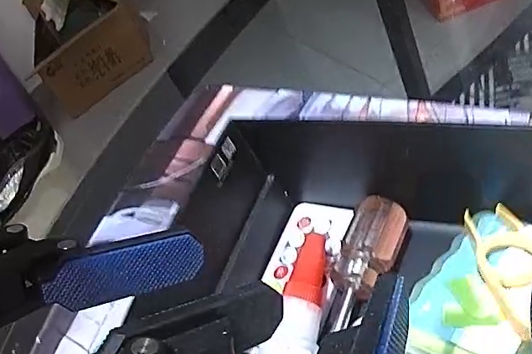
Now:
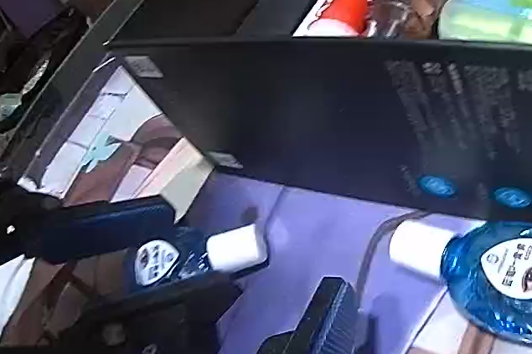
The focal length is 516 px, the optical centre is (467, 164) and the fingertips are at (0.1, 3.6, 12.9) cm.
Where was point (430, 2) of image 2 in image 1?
[377, 270]
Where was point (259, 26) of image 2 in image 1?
[233, 278]
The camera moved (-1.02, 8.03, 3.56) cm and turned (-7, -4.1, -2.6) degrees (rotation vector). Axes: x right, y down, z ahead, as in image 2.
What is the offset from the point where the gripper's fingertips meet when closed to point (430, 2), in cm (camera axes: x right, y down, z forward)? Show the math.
In image 1: (377, 270)
Lens distortion: small
Corrected for the turn = (377, 270) rotated by (7, 4.1, 2.6) degrees = (413, 202)
Shift in y = 202 − 2 = 200 px
Pixels from centre = 202 − 164 = 38 px
Depth = (focal length × move down − pixels from centre × move ahead) ÷ shift = (516 × 8.03 − 38 × 3.56) ÷ 200 = (4143.48 − 135.28) ÷ 200 = 4008.2 ÷ 200 = 20.0 cm
Right of the camera ≈ -1.5 cm
Down from the camera ≈ -6.5 cm
Offset = (right, down, depth) − fingertips = (-1.5, -6.5, 20.0) − (0.1, 3.6, 12.9) = (-1.6, -10.1, 7.1) cm
Would closing now pinch that exact spot? no
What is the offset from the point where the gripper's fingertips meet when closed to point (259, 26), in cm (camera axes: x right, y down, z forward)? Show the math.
In image 1: (233, 278)
Lens distortion: too large to triangulate
Depth by eye ≈ 19.6 cm
Right of the camera ≈ -8.7 cm
Down from the camera ≈ -5.7 cm
Offset = (right, down, depth) − fingertips = (-8.7, -5.7, 19.6) − (0.1, 3.6, 12.9) = (-8.8, -9.3, 6.7) cm
Would closing now pinch that exact spot? no
